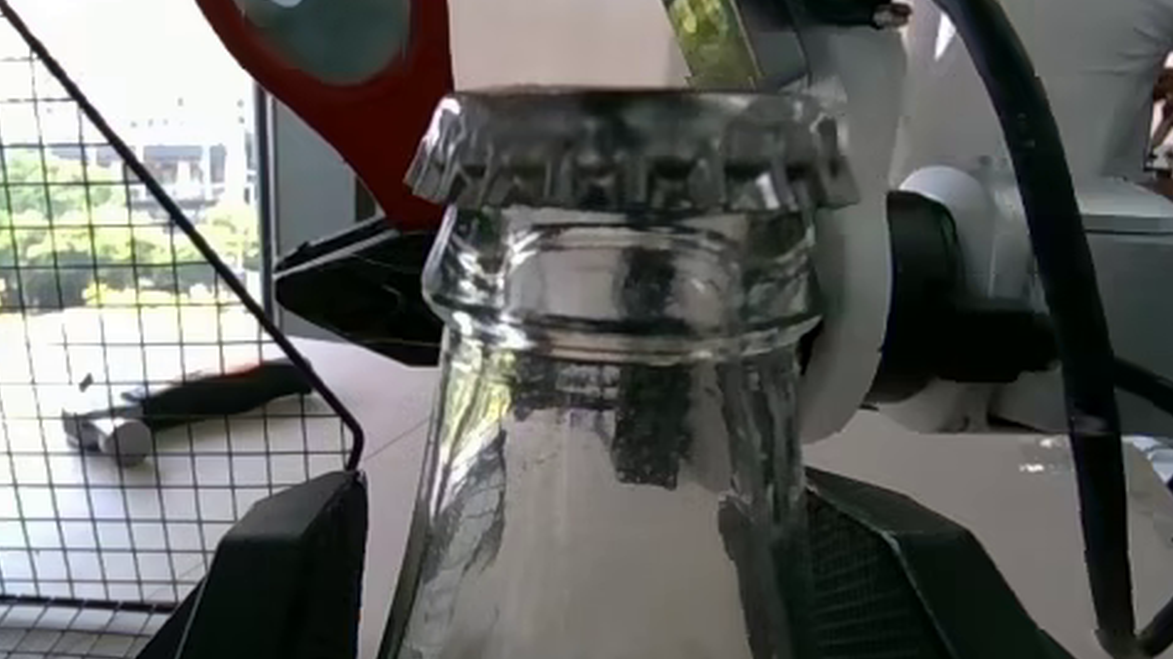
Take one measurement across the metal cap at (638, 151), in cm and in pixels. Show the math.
Real size ≈ 3.4 cm
Edges: (421, 146), (843, 156)
Size in the image = sqrt((843 - 421)^2 + (156 - 146)^2) = 422 px
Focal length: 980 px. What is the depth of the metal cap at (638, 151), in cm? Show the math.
Depth = focal length * real size / size in the image = 980 * 3.4 / 422 = 7.9 cm
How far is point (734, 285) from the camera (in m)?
0.077
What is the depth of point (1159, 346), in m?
0.199
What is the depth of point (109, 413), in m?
0.518
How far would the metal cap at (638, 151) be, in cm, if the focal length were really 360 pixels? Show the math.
Depth = focal length * real size / size in the image = 360 * 3.4 / 422 = 2.9 cm
